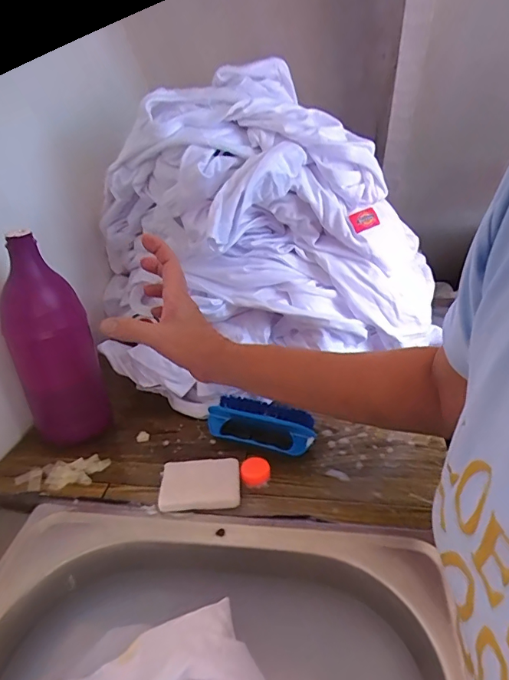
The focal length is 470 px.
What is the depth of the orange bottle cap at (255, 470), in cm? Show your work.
Opposite edges: (255, 456), (255, 487)
Physical size across the view ~ 3.3 cm
Apparent size = 487 - 456 = 31 px
Depth = focal length * physical size / apparent size = 470 * 3.3 / 31 = 50.0 cm
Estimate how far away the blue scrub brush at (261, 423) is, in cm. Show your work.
Opposite edges: (208, 411), (316, 437)
Physical size across the view ~ 12.7 cm
Apparent size = sqrt((316 - 208)**2 + (437 - 411)**2) = 111 px
Depth = focal length * physical size / apparent size = 470 * 12.7 / 111 = 53.8 cm
